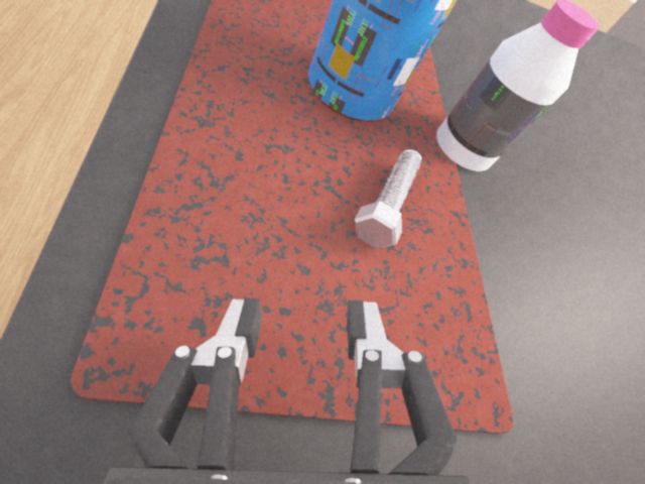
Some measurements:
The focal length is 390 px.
Which is the far one, the bolt near (383, 217) or the bottle near (515, 87)?
A. the bolt B. the bottle
B
Which is the far one, the can near (372, 52) or point (39, 97)?
A. the can near (372, 52) B. point (39, 97)
B
Which is the far one, point (611, 65) or point (290, 32)?
A. point (611, 65) B. point (290, 32)
A
Which is the far one, point (587, 375) or point (283, 272)?
A. point (587, 375) B. point (283, 272)
A
Which is the far one, point (415, 79) or point (574, 354)?
A. point (574, 354) B. point (415, 79)
B
